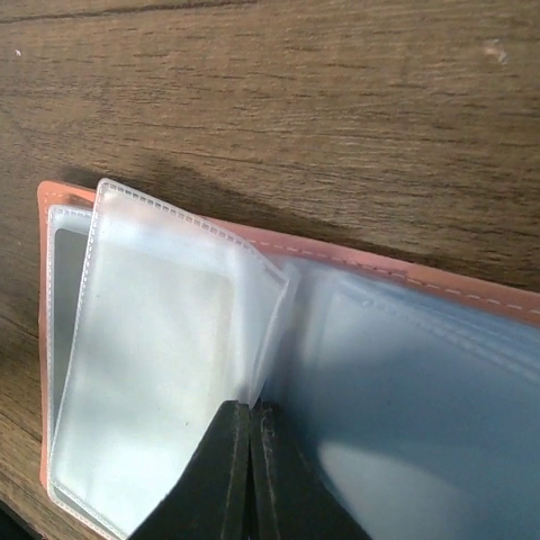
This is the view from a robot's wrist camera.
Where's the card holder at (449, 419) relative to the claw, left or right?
right
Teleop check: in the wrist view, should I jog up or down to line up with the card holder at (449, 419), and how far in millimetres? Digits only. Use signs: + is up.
+18
